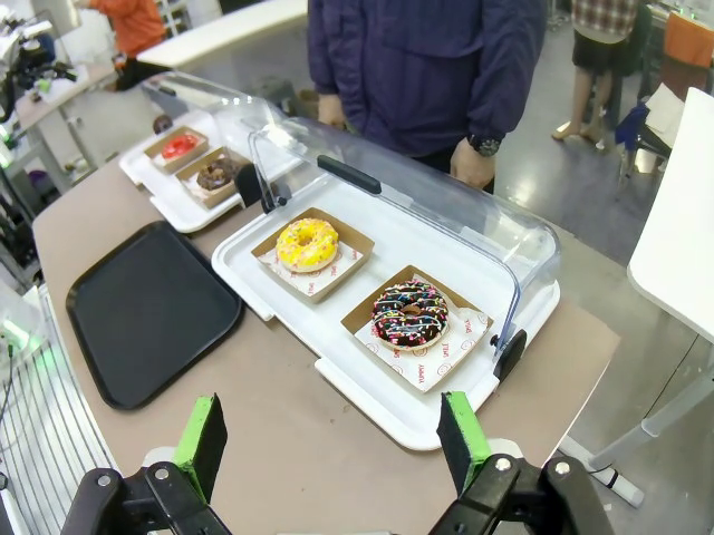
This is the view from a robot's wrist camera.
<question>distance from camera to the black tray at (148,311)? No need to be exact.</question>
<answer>588 millimetres</answer>
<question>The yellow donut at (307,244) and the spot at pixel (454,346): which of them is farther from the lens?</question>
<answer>The yellow donut at (307,244)</answer>
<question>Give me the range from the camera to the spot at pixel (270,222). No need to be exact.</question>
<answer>653 millimetres</answer>
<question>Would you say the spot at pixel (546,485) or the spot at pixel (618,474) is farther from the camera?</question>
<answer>The spot at pixel (618,474)</answer>
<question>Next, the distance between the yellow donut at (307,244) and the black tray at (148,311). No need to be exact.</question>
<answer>281 millimetres</answer>
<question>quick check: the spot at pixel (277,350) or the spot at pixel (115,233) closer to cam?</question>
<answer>The spot at pixel (277,350)</answer>
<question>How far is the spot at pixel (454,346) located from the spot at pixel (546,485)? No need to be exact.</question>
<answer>386 millimetres</answer>
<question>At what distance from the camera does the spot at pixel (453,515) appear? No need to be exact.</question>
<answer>75 millimetres</answer>
